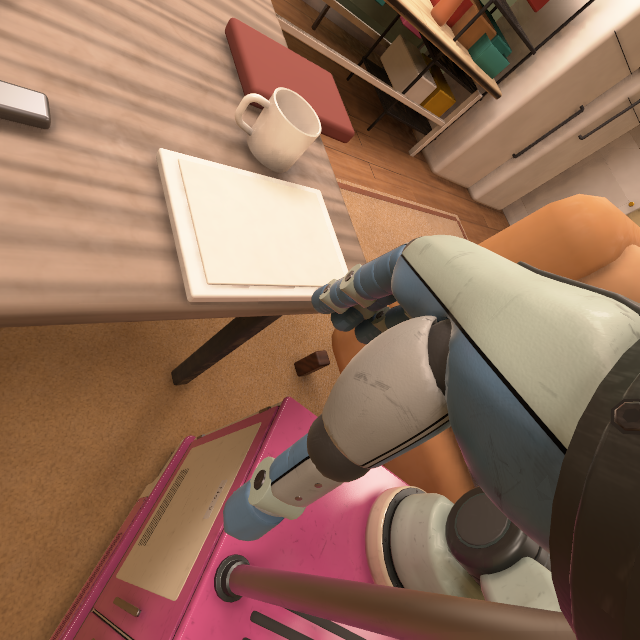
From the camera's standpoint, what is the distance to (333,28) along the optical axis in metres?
3.158

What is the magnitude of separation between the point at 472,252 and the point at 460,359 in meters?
0.037

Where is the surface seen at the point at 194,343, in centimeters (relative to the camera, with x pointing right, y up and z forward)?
(-41.7, -7.8, 123.0)

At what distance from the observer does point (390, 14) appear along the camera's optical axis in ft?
10.824

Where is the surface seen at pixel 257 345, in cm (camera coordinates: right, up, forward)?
(-23.4, -9.5, 138.5)

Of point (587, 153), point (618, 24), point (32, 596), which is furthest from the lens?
point (587, 153)

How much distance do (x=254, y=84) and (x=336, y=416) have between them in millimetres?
695

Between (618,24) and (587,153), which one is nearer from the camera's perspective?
(618,24)

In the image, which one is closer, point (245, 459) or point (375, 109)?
point (245, 459)

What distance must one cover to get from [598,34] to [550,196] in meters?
1.718

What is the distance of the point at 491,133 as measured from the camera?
2923 millimetres

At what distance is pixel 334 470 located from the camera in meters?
0.091

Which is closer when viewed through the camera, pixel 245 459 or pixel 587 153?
pixel 245 459

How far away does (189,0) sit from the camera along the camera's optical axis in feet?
2.172

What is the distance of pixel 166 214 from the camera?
0.456 meters

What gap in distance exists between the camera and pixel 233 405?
1.231 meters

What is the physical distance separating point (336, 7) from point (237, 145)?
2.533m

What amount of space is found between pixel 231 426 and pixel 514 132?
3.336m

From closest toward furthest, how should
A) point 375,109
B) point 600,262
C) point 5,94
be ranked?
1. point 5,94
2. point 600,262
3. point 375,109

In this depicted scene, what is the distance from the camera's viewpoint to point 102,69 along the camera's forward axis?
481 mm

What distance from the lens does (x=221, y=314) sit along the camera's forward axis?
1.574 ft

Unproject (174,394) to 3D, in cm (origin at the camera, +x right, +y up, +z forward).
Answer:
(-44.2, -22.7, 112.5)

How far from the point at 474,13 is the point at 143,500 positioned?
3.001 meters
